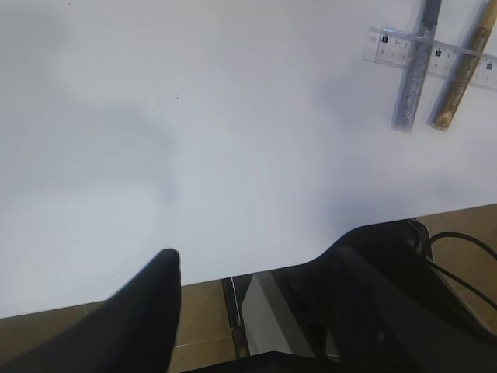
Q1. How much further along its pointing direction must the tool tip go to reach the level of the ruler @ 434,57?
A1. Estimated 0.255 m.

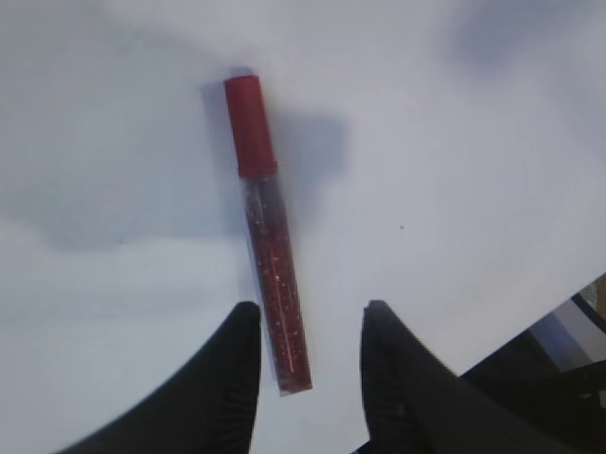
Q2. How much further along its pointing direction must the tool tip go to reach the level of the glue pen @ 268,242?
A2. Estimated 0.051 m.

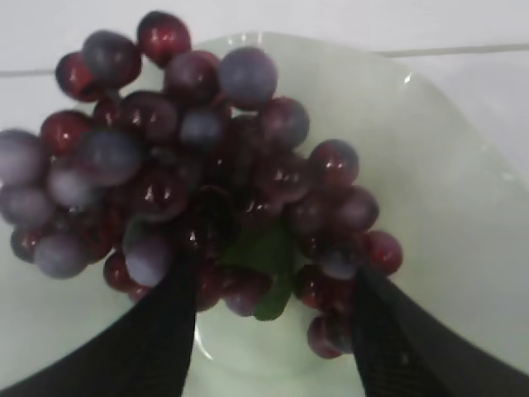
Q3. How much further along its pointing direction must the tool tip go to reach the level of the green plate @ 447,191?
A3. Estimated 0.068 m.

